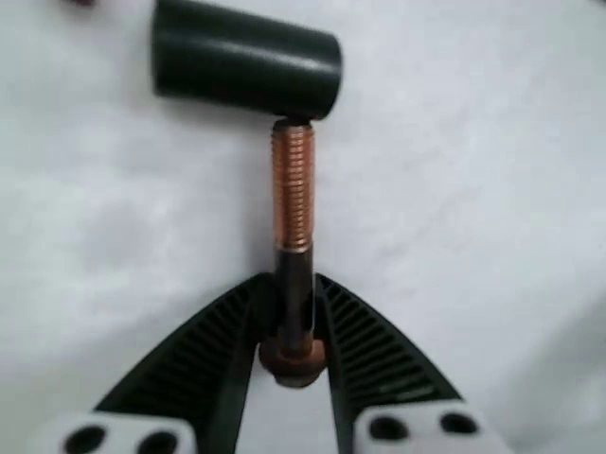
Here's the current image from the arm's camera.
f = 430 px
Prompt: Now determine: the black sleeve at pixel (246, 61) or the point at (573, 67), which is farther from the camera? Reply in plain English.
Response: The point at (573, 67), it's more distant.

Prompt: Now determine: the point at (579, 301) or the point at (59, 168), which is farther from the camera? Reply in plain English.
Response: The point at (579, 301), it's more distant.

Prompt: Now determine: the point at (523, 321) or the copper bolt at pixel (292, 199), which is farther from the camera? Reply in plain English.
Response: The point at (523, 321), it's more distant.

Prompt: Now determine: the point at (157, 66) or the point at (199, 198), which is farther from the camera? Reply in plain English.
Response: The point at (199, 198), it's more distant.

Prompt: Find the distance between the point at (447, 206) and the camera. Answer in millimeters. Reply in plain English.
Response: Roughly 137 millimeters.

